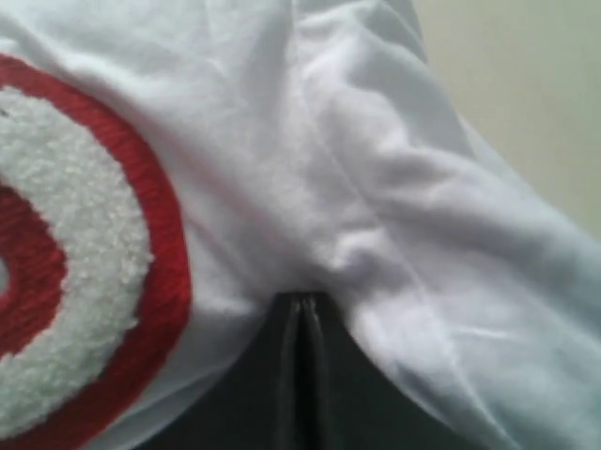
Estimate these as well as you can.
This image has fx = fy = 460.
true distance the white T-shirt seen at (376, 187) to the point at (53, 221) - 0.078 m
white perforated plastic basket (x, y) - not visible
